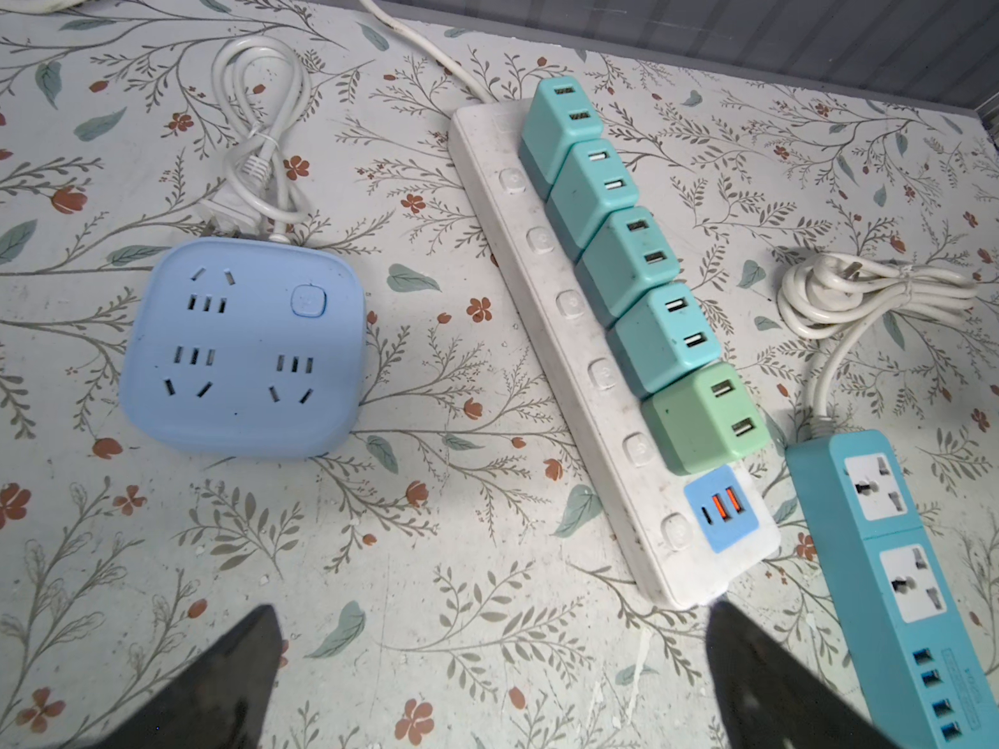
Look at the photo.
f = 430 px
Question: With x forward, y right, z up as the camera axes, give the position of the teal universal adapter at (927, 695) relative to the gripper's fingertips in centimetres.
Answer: 12.5, 22.3, -9.9

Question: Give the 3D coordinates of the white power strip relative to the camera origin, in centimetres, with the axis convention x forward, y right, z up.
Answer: 21.2, 9.2, -8.7

